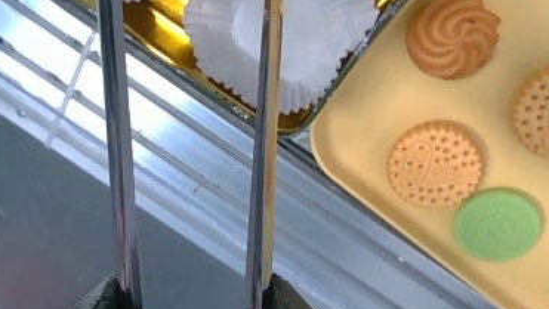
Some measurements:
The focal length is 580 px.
If the orange cookie @ (434,163) must end up exactly halfway across the photo, which way does it travel, left or right? Left.
A crop window starts centred on the image; to move it farther from the orange cookie @ (434,163), should it slide left or right? Left.
